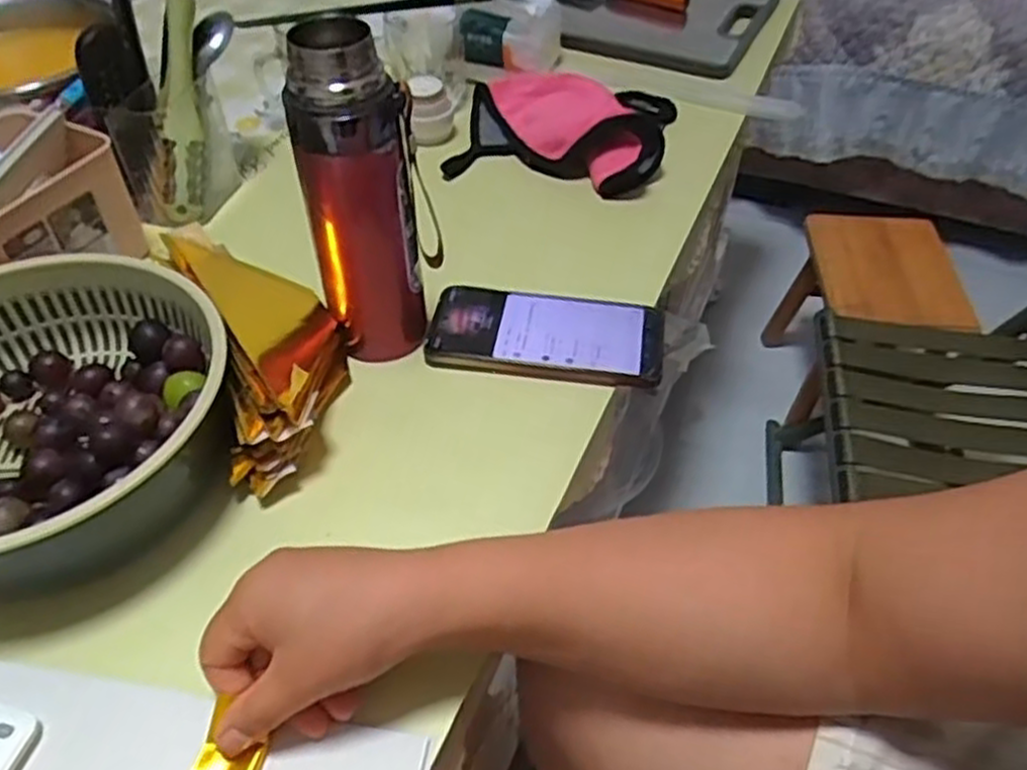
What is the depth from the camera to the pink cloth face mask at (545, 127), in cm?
73.1
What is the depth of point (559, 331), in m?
0.546
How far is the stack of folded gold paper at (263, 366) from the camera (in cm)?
50.8
